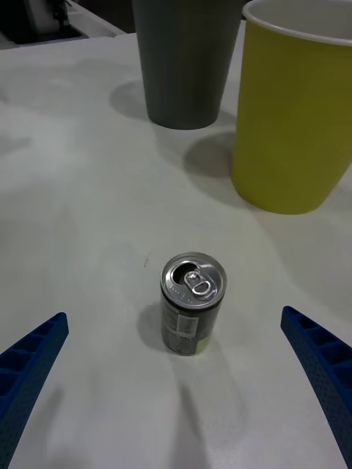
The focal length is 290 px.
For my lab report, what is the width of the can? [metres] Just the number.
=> 0.047
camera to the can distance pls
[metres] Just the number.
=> 0.221
